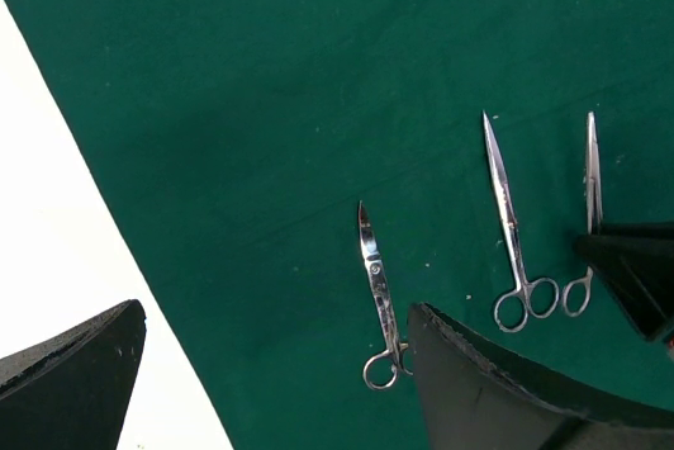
How much approach distance remains between the fingertips and the scissors at (522, 290)?
1. 0.01m
2. 0.06m
3. 0.12m
4. 0.03m
Answer: 3
left or right for the dark green cloth drape
1. left
2. right
Answer: 1
How far away does the dark green cloth drape sit from the point where this was shot?
1. 0.28m
2. 0.47m
Answer: 1
Does the scissors at (522, 290) lie on the left-hand or right-hand side of the gripper?
1. right
2. left
Answer: 1
